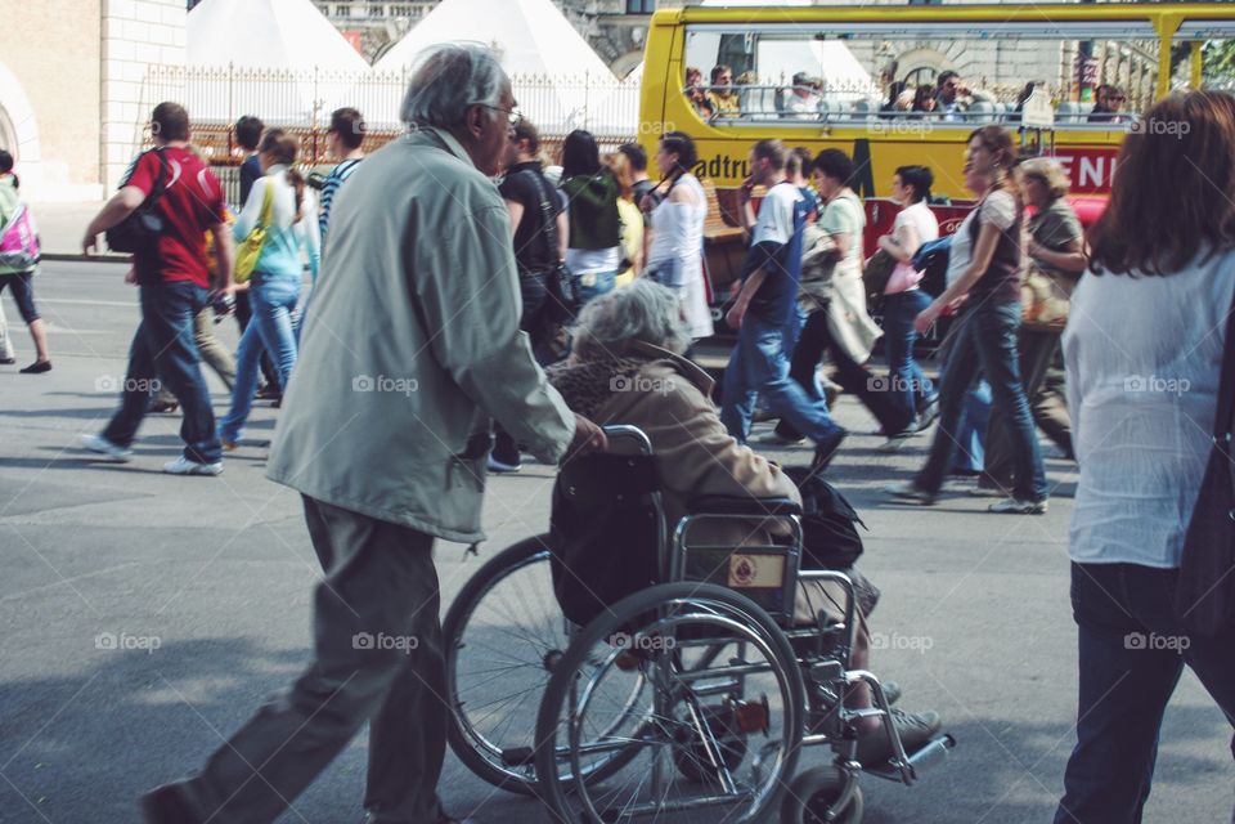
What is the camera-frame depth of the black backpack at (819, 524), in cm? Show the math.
Opposite edges: (808, 466), (830, 570)
Physical size parallel to the image plane ≈ 25.9 cm
Size in the image = √((830 - 808)² + (570 - 466)²) = 106 px
Focal length ≈ 1540 px
Depth = focal length · physical size / size in the image = 1540 · 25.9 / 106 = 376.3 cm
